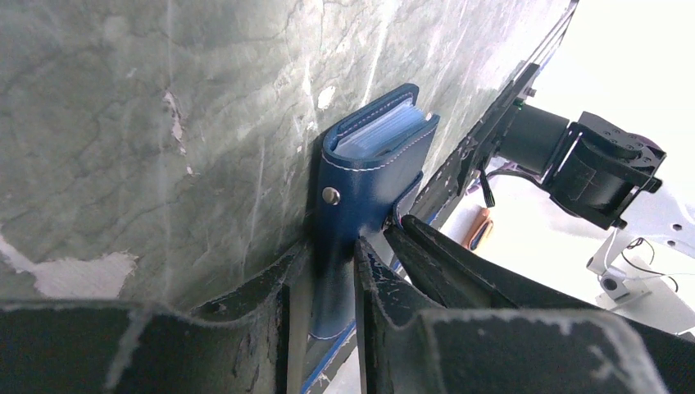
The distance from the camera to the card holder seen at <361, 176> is 12 centimeters.
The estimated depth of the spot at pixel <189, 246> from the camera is 9 centimeters.
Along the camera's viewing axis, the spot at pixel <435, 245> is 16 centimeters out.
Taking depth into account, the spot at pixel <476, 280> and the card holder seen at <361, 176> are 7 centimeters apart.
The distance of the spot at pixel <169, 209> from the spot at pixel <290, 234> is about 6 centimeters.
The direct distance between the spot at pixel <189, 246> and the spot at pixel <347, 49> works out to 8 centimeters.
